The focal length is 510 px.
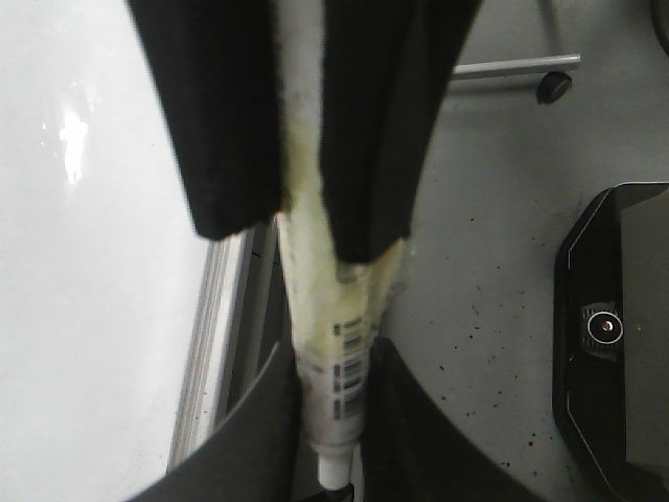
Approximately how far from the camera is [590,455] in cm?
82.5

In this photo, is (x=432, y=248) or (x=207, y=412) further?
(x=432, y=248)

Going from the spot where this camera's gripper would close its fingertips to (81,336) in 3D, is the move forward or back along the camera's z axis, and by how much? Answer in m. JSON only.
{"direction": "forward", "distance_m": 0.120}

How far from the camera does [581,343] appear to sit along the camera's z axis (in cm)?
84.7

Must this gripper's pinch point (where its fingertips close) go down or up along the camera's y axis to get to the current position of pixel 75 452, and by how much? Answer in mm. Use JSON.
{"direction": "down", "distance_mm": 64}

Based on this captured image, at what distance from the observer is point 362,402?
0.098 metres

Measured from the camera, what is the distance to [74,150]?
0.246m

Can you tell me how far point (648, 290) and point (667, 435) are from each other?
19.1 centimetres

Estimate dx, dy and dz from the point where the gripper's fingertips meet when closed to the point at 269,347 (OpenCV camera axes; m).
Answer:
(-0.035, 0.031, 0.163)

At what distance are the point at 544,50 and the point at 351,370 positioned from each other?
1193 millimetres

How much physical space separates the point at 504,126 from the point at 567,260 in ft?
1.070

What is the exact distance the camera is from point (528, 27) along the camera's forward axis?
3.756 feet

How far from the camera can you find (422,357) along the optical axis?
39.94 inches

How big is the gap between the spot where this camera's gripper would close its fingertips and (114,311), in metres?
0.165

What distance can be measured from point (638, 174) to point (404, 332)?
1.787 ft

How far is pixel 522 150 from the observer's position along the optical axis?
1.063m

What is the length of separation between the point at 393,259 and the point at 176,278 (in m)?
0.204

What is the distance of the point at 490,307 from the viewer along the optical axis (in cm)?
99.6

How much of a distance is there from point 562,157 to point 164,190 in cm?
95.2

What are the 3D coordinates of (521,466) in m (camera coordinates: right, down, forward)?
(0.324, 0.412, 0.907)

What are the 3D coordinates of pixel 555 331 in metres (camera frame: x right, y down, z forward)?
(0.391, 0.179, 0.921)

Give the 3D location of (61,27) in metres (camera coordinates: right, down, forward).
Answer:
(-0.132, -0.098, 0.251)

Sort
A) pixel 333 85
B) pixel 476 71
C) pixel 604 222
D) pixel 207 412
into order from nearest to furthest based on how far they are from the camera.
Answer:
pixel 333 85, pixel 207 412, pixel 604 222, pixel 476 71

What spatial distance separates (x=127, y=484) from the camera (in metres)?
0.237

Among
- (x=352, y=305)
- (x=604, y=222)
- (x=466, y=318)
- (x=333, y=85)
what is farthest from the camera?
(x=466, y=318)

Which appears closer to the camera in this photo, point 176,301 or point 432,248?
point 176,301

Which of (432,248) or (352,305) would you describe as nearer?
(352,305)
